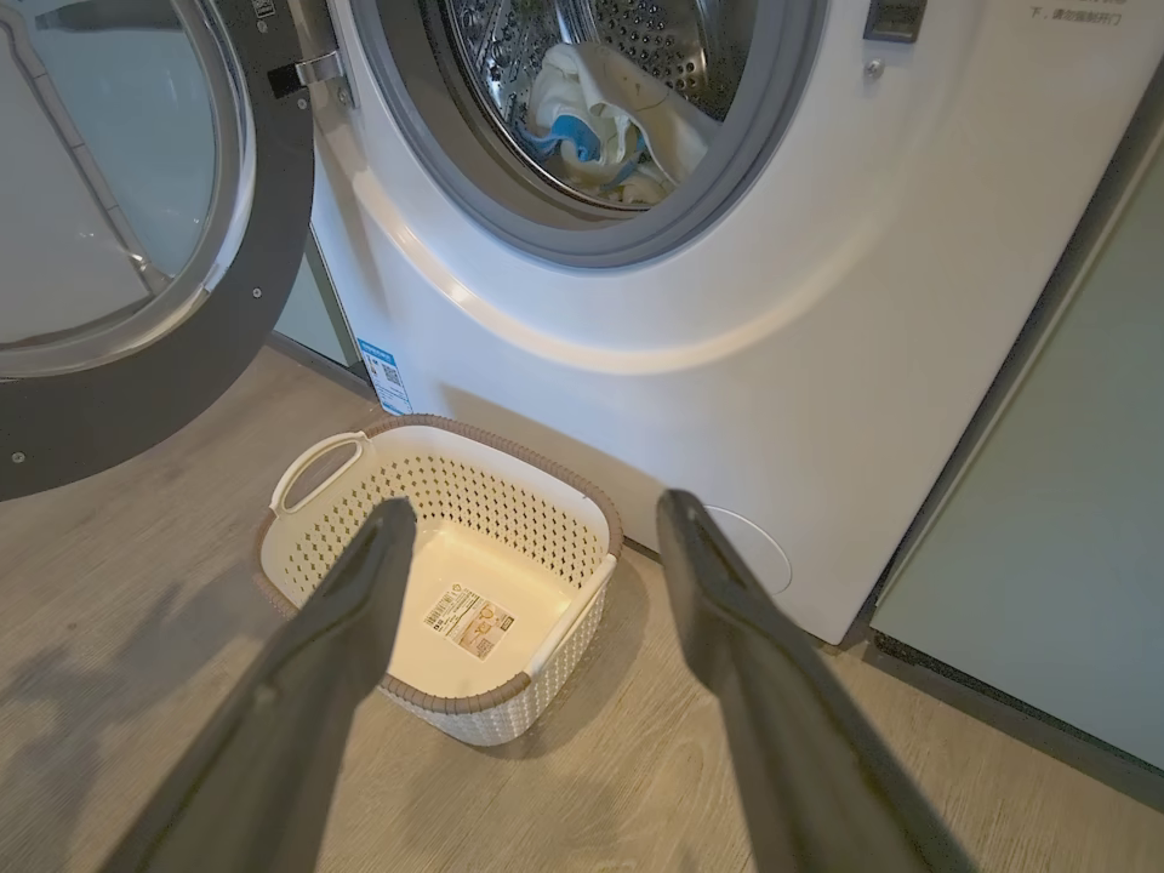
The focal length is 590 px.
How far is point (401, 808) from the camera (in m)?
0.477
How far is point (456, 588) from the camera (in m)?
0.613
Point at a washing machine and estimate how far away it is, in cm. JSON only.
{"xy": [154, 183], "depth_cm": 41.8}
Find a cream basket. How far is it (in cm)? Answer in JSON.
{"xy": [515, 559], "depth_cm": 62.5}
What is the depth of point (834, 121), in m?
0.280
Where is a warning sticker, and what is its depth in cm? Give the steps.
Position in the image: (472, 622)
Edge pixels: (439, 600), (500, 640)
Size in the image = sqrt((500 - 439)^2 + (640 - 600)^2) = 73 px
Physical size: about 7.6 cm
Distance from the camera = focal length * physical size / size in the image = 590 * 7.6 / 73 = 61.4 cm
